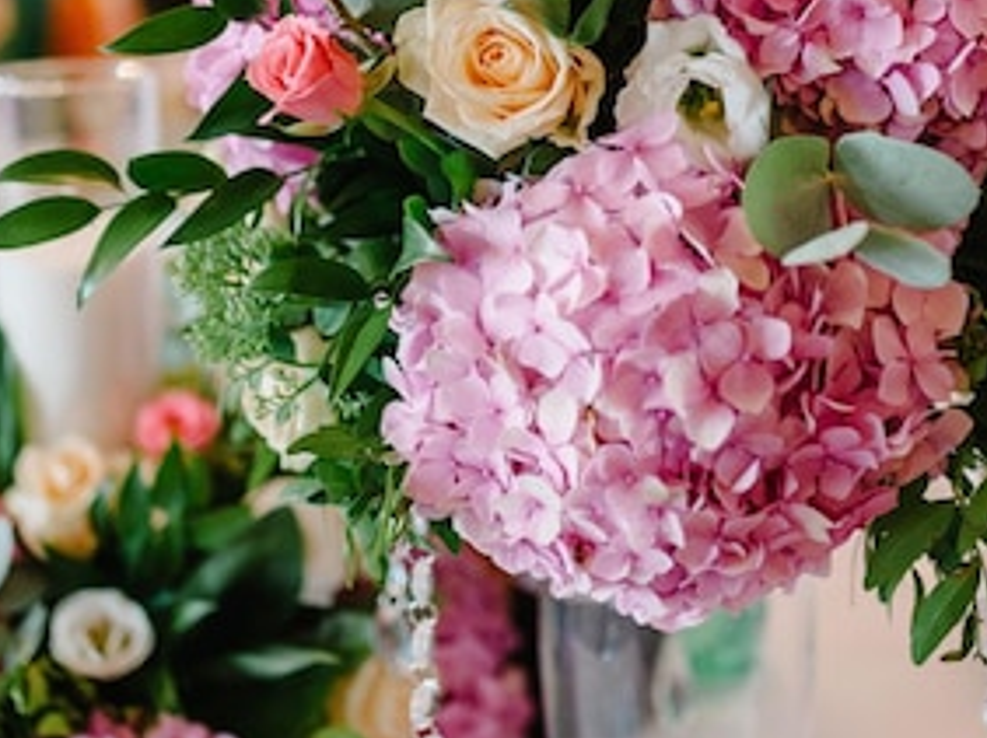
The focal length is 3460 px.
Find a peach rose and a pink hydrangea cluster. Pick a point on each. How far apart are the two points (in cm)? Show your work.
Peach rose: at (495, 71), depth ≈ 108.4 cm
Pink hydrangea cluster: at (659, 386), depth ≈ 104.8 cm
Difference in the image plane ≈ 10.7 cm
Depth difference = 108.4 - 104.8 = 3.6 cm
Total distance = √(difference in the image plane² + depth difference²) = √(10.7² + 3.6²) = 11.3 cm
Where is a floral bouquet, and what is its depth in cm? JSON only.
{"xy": [656, 113], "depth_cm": 108.8}
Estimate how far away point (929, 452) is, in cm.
110.3
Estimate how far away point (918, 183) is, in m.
1.048
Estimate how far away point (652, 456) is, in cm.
105.3
